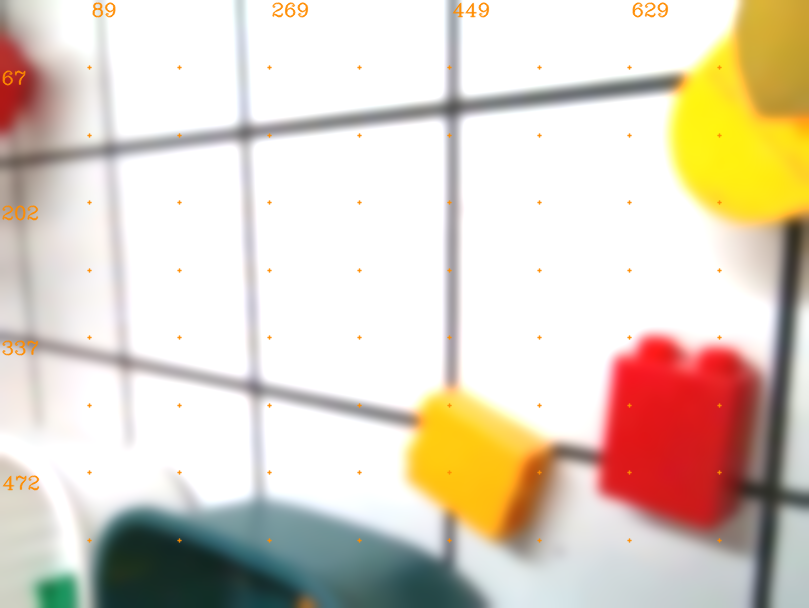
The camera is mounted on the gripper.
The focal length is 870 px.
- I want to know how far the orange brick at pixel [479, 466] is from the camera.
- 0.26 metres
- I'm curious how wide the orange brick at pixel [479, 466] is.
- 0.04 metres
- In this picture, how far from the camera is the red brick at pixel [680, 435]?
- 0.21 metres
